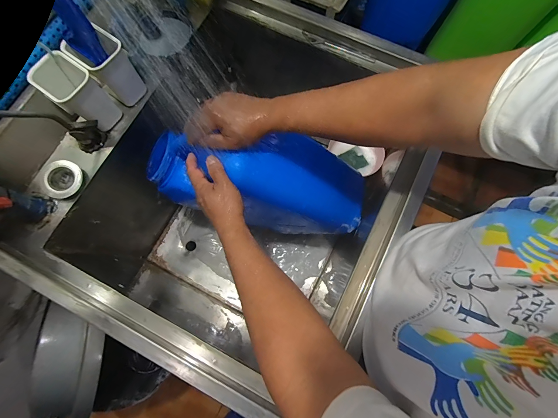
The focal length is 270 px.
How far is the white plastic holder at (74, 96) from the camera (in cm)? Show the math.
Edges: (37, 62), (118, 122)
True span: about 18.4 cm
Span in pixels = sqrt((118 - 37)^2 + (122 - 62)^2) = 101 px
Distance = focal length * true span / span in pixels = 270 * 18.4 / 101 = 49.2 cm
